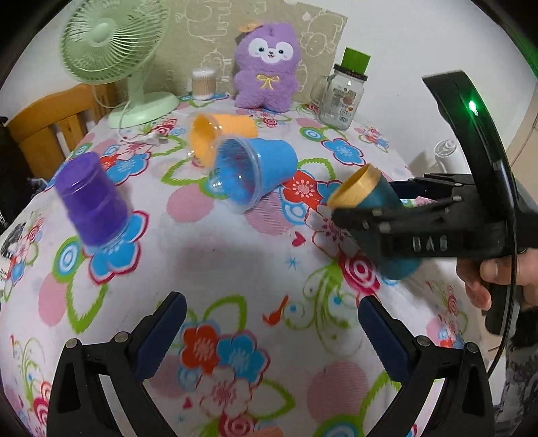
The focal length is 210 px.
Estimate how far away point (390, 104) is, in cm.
46.3
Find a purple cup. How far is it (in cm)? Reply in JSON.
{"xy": [98, 211], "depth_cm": 13.8}
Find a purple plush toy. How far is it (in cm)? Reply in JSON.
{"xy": [264, 82], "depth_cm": 33.4}
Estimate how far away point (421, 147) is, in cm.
58.9
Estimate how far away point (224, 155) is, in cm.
21.1
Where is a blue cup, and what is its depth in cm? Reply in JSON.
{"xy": [241, 158], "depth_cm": 22.6}
